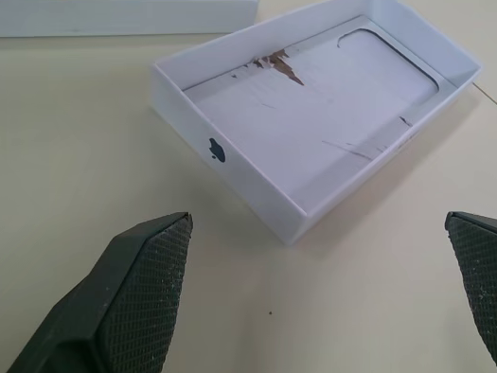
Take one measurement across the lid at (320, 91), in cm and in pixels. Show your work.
Actual size ~ 10.0 cm
Edges: (259, 24), (383, 160)
Apparent size = sqrt((383 - 259)**2 + (160 - 24)**2) = 184 px
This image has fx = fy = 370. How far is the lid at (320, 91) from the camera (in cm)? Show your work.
Depth = focal length * actual size / apparent size = 370 * 10.0 / 184 = 20.1 cm
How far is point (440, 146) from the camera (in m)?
0.235
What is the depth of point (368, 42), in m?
0.268
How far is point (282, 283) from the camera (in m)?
0.151
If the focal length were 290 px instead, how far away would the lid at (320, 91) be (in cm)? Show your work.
Depth = focal length * actual size / apparent size = 290 * 10.0 / 184 = 15.8 cm
